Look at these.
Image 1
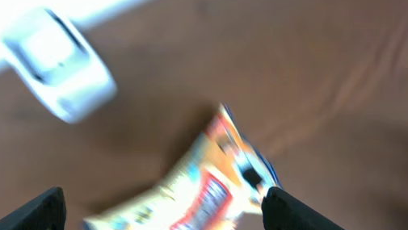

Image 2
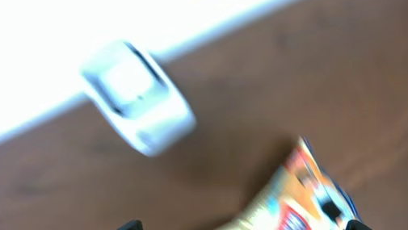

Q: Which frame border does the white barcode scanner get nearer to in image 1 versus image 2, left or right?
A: left
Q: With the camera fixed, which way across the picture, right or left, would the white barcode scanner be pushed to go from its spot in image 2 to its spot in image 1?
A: left
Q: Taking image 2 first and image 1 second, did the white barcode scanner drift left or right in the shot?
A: left
